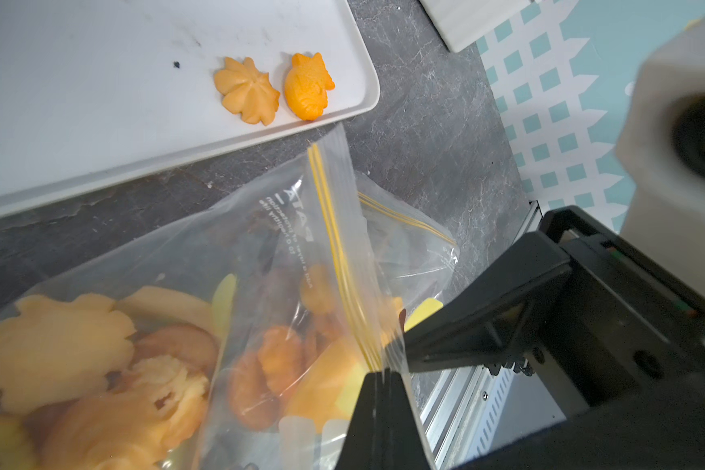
| the yellow zip strip seen at <377, 206> fingertip range | 18.8 cm |
| lateral correction for the white tray seen at <100, 116> | left 14.3 cm |
| fingertip distance (the ziploc bag seen at <106, 354>) | 11.0 cm |
| fingers to the white tray seen at <100, 116> forward along the gripper's pointing direction | 8.6 cm |
